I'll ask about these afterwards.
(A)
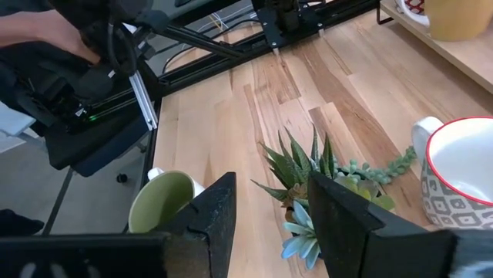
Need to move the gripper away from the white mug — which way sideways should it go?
Right.
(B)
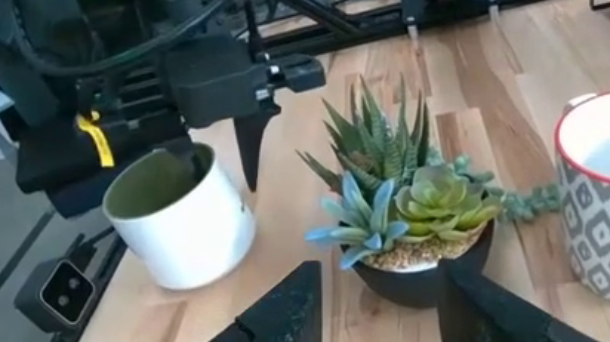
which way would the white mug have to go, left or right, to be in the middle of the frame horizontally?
Right.
